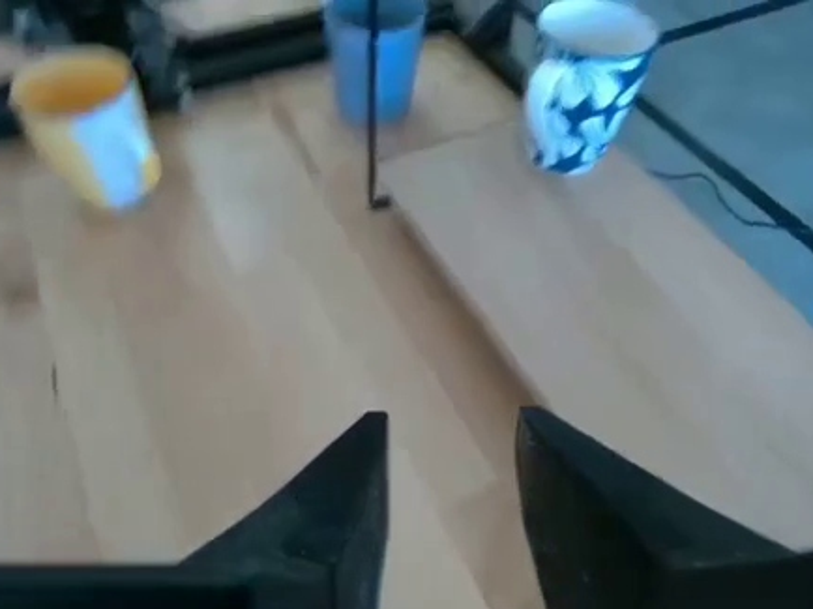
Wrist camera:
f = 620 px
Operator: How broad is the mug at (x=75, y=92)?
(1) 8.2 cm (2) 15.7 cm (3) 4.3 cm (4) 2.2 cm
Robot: 1
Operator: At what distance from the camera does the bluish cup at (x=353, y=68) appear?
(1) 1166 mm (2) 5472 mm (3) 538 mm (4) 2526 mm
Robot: 3
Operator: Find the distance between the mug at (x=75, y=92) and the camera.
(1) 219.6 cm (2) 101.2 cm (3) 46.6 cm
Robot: 3
